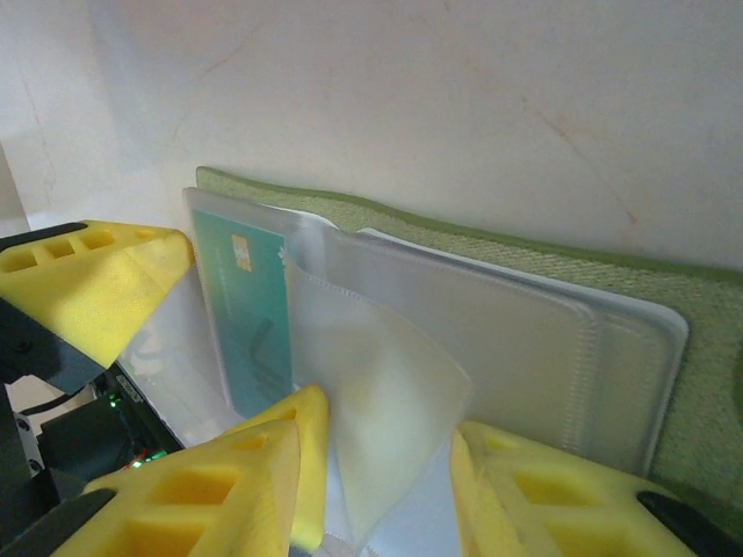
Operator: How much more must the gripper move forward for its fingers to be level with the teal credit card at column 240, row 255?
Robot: That'd be 2.3 in.
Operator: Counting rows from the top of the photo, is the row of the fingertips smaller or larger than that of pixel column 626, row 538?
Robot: The row number is smaller for the fingertips.
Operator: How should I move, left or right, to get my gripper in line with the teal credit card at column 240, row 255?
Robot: I'd say left.
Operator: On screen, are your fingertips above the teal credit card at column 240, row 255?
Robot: No.
